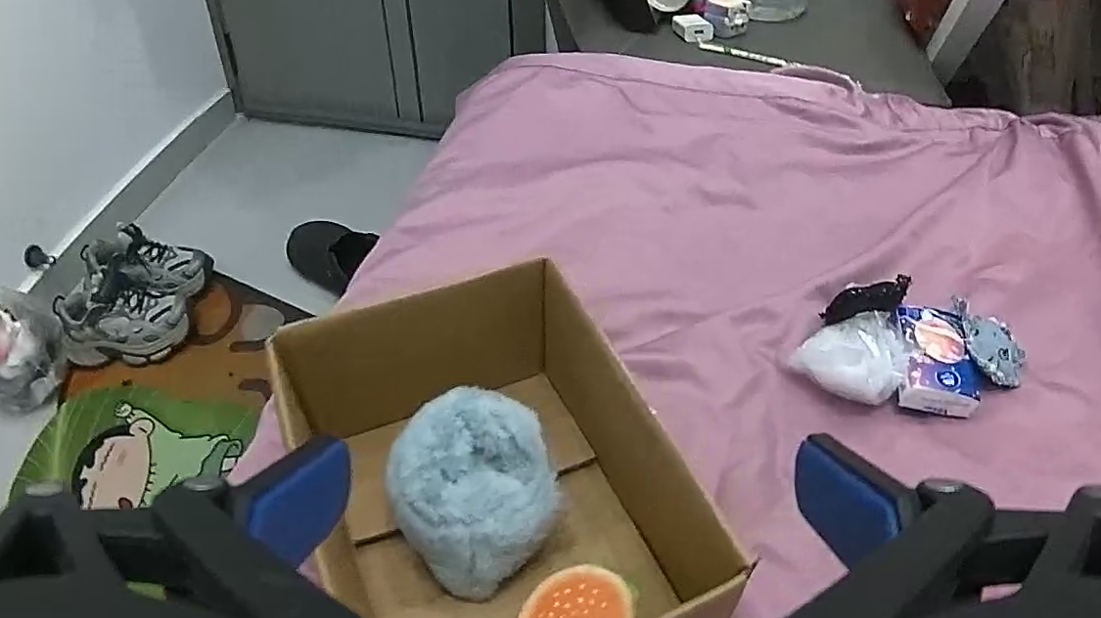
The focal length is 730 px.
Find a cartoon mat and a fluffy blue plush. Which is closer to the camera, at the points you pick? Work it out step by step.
Cartoon mat: pixel (132, 450), depth ≈ 92.8 cm
Fluffy blue plush: pixel (477, 498), depth ≈ 32.4 cm
Compare the depths: 32.4 < 92.8
Closer: fluffy blue plush
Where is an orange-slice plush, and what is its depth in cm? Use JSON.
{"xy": [573, 606], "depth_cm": 31.2}
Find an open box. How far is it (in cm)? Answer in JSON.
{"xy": [593, 400], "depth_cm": 38.6}
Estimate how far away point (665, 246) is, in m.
0.535
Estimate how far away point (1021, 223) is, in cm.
53.8
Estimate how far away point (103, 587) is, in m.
0.061
